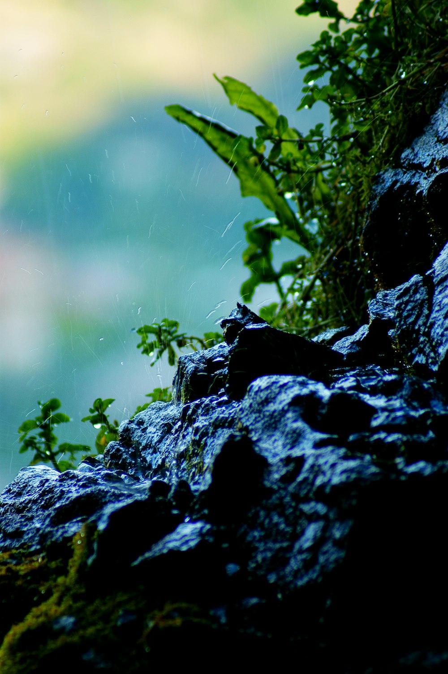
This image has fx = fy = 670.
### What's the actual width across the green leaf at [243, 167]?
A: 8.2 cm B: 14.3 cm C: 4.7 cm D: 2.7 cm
D: 2.7 cm

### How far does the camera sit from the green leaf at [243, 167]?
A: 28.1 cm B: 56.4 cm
B: 56.4 cm

